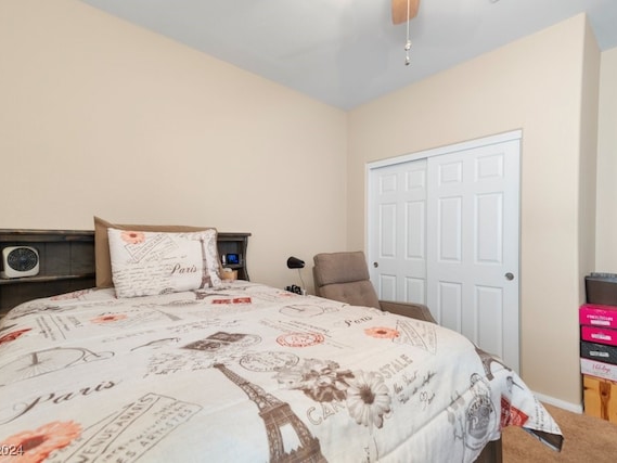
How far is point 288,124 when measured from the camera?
119 inches

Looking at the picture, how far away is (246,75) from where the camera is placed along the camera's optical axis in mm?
2719

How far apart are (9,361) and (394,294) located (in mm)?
2917

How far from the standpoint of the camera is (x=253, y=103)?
2.76m

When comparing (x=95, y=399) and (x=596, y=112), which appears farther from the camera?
(x=596, y=112)

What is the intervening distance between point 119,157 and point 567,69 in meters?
3.10

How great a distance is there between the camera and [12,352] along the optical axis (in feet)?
2.61

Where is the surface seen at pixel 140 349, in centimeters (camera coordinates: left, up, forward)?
(46, -33, 83)

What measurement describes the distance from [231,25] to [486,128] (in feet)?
6.92

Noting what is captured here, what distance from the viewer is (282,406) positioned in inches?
22.7

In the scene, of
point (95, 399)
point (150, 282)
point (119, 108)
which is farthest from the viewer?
point (119, 108)

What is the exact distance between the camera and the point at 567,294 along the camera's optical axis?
2.04 metres

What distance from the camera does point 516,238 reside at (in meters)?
2.30

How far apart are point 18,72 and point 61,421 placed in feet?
7.00

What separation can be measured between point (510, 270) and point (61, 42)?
11.3 feet

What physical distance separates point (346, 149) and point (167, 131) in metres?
2.03

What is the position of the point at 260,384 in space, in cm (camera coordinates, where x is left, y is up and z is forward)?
(10, -33, 64)

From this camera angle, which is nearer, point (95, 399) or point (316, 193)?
point (95, 399)

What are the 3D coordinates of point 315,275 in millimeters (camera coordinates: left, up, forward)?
(-55, -376, 2539)

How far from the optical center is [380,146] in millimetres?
3229

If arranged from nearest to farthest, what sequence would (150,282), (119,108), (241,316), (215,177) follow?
(241,316)
(150,282)
(119,108)
(215,177)

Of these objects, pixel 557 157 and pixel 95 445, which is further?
pixel 557 157

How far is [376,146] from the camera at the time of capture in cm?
326
